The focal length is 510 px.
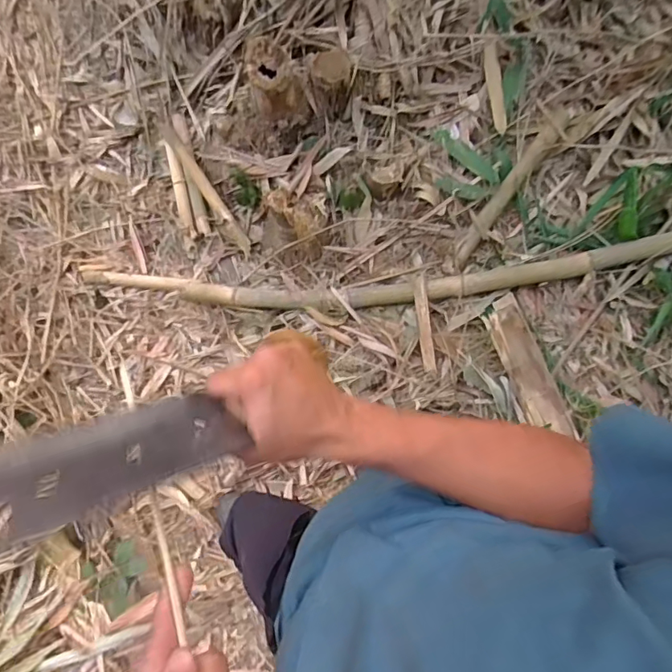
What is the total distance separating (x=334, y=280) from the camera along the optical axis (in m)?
1.561

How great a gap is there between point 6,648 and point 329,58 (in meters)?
1.624

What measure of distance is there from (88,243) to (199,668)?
1608mm

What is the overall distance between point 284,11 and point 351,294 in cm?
90.8

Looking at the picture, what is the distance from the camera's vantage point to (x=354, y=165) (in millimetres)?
1531

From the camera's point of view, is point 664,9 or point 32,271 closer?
point 32,271

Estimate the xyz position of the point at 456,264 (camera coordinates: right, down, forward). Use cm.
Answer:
(36.5, -21.7, 153.4)

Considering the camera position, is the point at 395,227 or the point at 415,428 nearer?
the point at 415,428

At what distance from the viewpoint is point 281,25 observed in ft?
5.207

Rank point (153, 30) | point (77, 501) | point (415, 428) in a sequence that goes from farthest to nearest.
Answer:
point (153, 30), point (415, 428), point (77, 501)

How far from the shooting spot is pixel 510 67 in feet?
5.088

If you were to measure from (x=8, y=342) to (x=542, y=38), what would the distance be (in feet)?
5.908

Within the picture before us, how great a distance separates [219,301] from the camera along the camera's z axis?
59.25 inches

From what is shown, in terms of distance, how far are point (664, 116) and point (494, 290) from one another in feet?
2.938

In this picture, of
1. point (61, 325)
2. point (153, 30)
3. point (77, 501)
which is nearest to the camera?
point (77, 501)

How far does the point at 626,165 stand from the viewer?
5.117ft

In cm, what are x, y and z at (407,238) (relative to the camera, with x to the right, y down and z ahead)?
(21.5, -29.6, 153.9)

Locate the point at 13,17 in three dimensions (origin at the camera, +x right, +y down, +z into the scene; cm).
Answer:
(-119.0, -117.5, 187.5)

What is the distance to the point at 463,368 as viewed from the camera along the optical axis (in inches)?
53.24

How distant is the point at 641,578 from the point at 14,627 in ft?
4.292

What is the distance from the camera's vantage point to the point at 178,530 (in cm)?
134.1

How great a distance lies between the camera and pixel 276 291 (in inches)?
59.89

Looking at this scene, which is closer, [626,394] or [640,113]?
[626,394]
